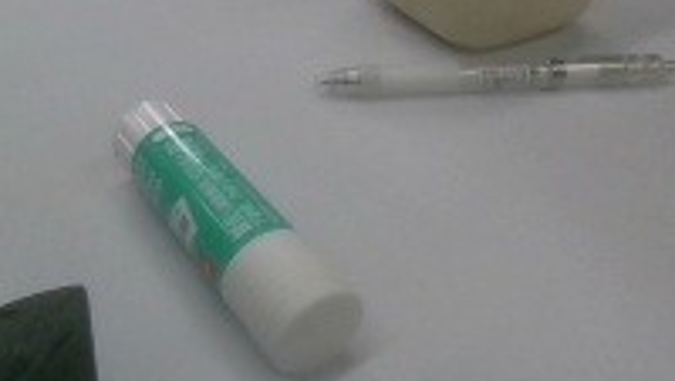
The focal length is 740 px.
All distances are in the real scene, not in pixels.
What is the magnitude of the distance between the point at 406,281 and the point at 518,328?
0.03m

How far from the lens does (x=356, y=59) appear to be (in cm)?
30.4

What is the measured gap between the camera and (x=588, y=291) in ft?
0.68

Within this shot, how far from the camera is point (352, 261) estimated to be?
212 mm

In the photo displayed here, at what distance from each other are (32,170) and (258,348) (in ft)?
0.34

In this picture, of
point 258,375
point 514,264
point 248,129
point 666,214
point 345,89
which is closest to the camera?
point 258,375

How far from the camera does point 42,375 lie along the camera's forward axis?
7.7 centimetres

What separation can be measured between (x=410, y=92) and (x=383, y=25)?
0.06 metres

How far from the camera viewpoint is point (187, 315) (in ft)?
0.63

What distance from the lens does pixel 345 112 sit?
0.27 m

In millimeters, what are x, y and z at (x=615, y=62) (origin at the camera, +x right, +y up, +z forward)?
(110, 50, 296)

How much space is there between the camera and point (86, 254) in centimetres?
20.8

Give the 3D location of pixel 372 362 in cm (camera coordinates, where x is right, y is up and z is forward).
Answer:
(0.9, -4.4, 18.4)

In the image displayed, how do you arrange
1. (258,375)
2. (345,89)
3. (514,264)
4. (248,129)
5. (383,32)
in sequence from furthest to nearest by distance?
(383,32) → (345,89) → (248,129) → (514,264) → (258,375)

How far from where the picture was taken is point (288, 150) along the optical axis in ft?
0.83

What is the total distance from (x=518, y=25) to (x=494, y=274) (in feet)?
0.45

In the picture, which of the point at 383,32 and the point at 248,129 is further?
the point at 383,32

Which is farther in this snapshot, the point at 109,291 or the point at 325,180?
the point at 325,180

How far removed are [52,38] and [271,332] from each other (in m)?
0.19

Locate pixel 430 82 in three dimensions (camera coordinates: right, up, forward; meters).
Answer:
(0.035, 0.040, 0.283)

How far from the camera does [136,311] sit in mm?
193

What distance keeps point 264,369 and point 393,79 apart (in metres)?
0.14

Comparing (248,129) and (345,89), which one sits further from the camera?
(345,89)
